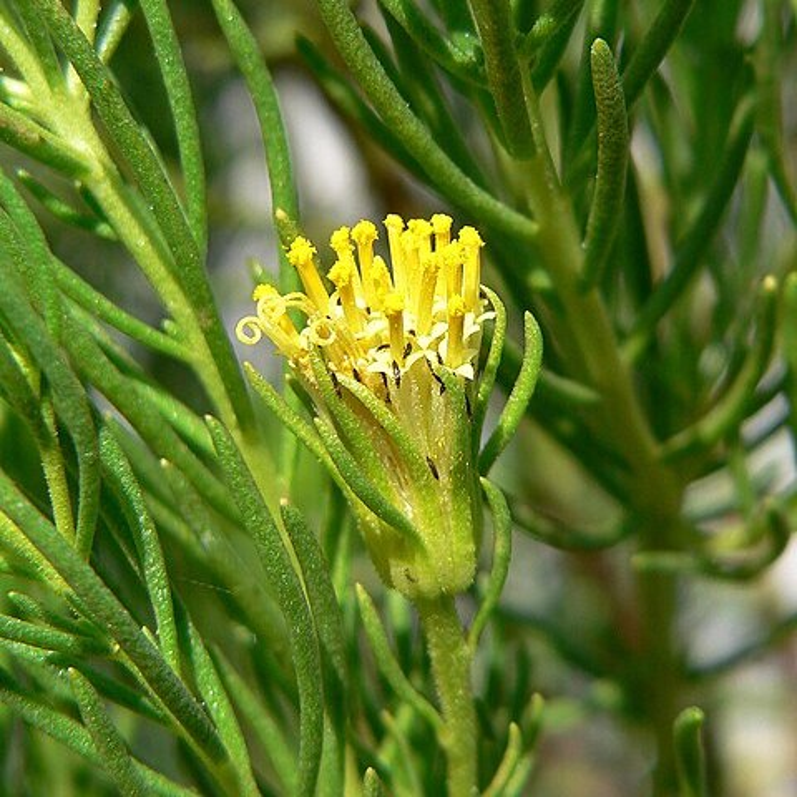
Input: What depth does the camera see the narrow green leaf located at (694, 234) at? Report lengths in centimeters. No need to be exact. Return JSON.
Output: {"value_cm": 10}
